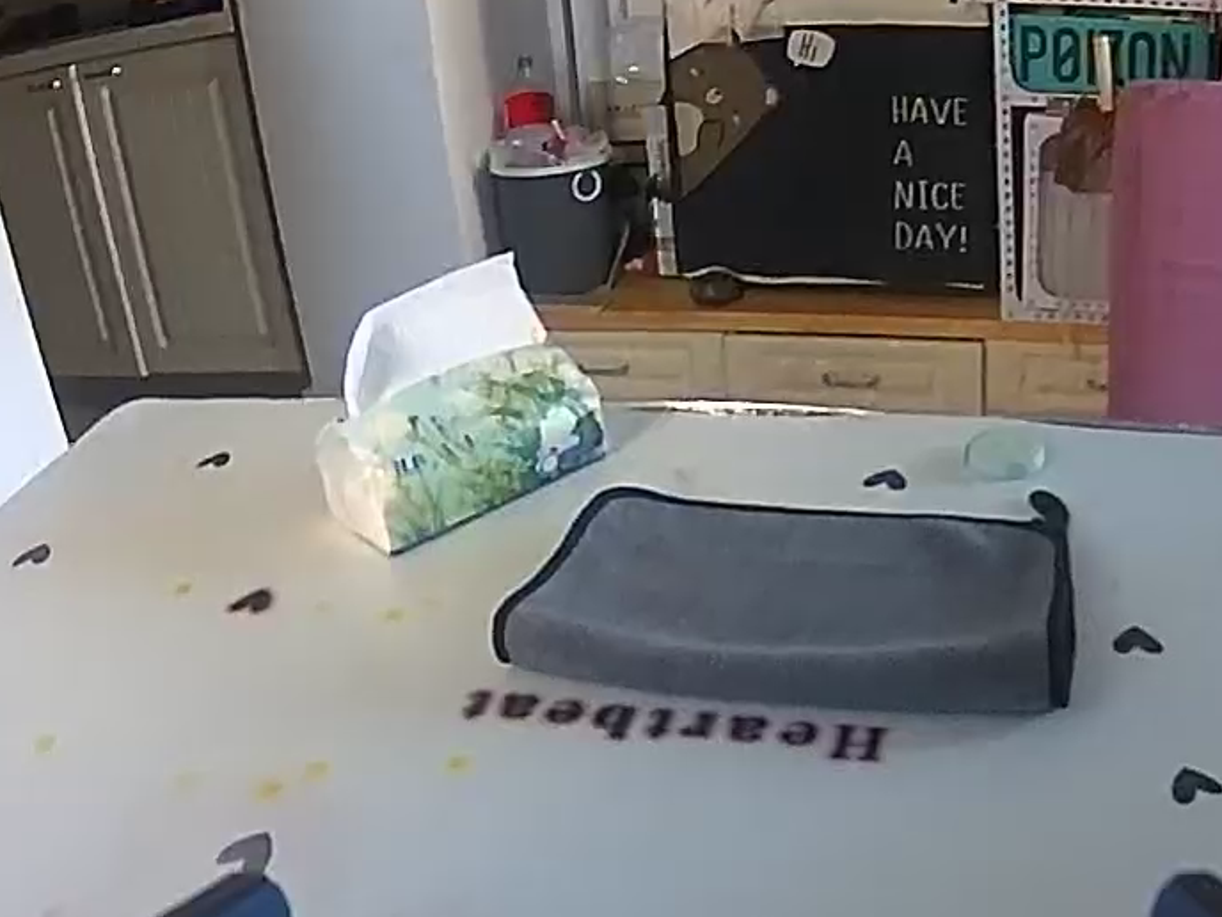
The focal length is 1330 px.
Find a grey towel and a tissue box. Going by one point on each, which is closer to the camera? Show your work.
Grey towel: at (757, 603), depth ≈ 72.3 cm
Tissue box: at (471, 436), depth ≈ 82.9 cm
Comparison: 72.3 < 82.9
Closer to the camera: grey towel
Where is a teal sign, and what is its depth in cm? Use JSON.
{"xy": [1054, 41], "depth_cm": 203.8}
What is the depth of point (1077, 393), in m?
2.35
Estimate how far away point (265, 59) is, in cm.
236.9
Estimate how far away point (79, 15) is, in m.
2.63
